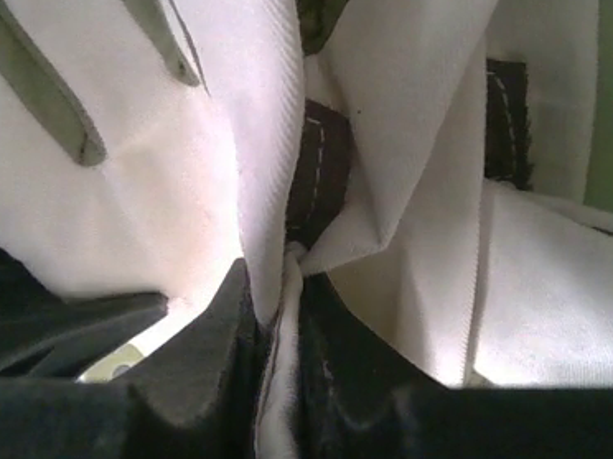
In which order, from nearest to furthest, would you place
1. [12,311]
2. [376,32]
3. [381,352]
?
[381,352], [376,32], [12,311]

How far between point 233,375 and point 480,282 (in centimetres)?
7.0

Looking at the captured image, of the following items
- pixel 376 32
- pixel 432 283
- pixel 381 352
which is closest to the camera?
pixel 381 352

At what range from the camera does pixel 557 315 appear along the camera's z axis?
0.420ft

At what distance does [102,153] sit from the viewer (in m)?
0.17

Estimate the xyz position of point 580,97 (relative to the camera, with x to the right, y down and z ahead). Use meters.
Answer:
(0.051, -0.024, 0.119)

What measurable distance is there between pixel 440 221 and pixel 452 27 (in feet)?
0.13

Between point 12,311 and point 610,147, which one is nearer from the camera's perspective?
point 610,147

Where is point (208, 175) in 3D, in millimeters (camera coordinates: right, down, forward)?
(-25, -14, 166)

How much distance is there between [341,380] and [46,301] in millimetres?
120

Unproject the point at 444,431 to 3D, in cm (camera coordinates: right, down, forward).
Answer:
(0.7, 1.0, 3.3)

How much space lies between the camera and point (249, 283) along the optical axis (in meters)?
0.12

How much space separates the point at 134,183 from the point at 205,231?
2.3cm

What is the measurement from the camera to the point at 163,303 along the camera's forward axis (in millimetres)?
194

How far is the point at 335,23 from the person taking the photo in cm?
11.9

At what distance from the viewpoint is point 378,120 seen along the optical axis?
0.386 ft

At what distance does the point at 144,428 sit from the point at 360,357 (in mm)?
58

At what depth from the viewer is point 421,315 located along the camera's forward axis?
140 millimetres

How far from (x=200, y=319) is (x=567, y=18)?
0.268 ft

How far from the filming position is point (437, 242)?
130mm

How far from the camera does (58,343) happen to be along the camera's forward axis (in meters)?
0.16

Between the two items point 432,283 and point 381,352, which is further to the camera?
point 432,283

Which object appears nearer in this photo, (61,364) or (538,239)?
(538,239)
